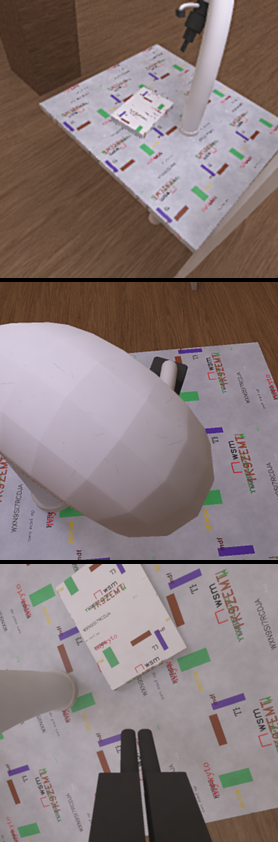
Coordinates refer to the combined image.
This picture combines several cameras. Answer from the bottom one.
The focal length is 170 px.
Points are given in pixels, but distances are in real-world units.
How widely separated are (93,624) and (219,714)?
0.306 meters

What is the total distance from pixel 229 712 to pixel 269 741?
91mm

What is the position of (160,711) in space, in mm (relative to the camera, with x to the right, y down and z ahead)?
(44, 18, 367)

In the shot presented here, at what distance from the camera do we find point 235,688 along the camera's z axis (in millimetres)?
350

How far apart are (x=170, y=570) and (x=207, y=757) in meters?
0.377

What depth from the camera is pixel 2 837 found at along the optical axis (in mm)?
430

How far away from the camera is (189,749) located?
1.206 feet

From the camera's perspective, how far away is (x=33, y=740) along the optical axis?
0.401 meters

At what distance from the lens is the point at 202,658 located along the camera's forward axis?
0.351m

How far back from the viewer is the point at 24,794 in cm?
41.4

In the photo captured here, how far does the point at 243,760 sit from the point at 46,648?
18.84 inches

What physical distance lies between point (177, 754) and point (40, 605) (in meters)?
0.441

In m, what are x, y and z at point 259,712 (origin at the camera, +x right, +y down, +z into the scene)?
(0.229, 0.018, 0.350)

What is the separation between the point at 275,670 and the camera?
0.341m

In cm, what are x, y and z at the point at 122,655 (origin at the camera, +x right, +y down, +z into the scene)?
(-3.3, -9.2, 33.6)

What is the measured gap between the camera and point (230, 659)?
34.7 centimetres

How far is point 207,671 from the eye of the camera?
35.2 centimetres

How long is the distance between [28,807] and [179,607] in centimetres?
57.4
